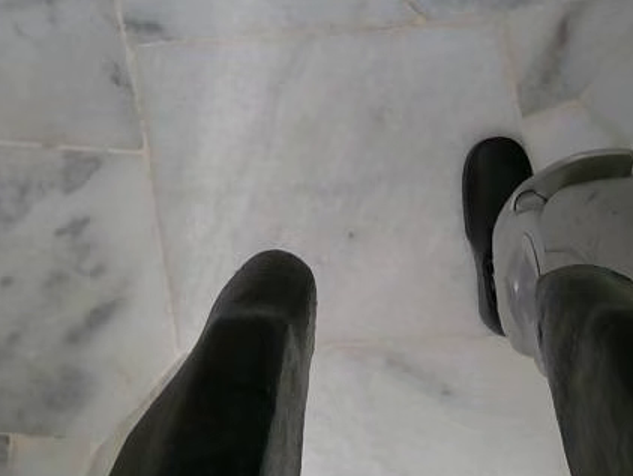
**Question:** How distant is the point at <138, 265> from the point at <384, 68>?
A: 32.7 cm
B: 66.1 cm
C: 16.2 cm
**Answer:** A

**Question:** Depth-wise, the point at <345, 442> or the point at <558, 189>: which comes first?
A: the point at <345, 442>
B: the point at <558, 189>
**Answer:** B

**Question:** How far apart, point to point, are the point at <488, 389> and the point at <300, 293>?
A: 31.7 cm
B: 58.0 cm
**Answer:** B

